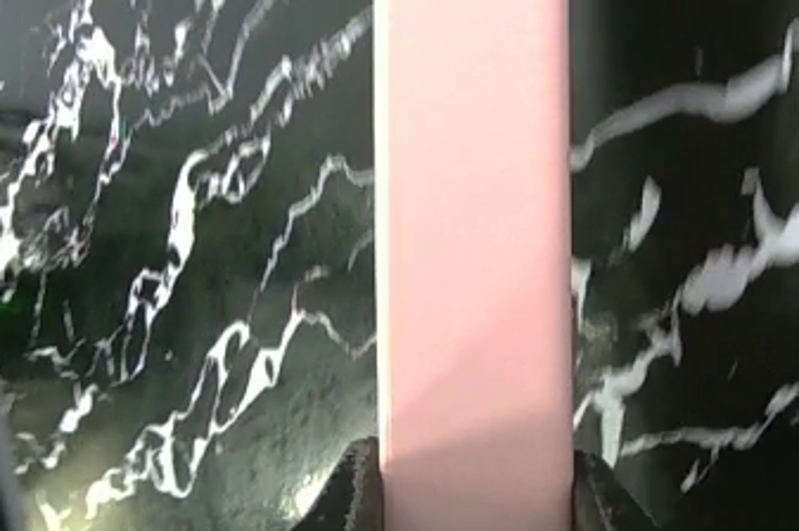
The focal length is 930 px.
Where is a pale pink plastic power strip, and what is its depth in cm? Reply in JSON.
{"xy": [472, 46], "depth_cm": 12.7}
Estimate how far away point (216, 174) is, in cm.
27.1
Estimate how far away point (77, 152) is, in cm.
33.7
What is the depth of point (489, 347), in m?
0.126
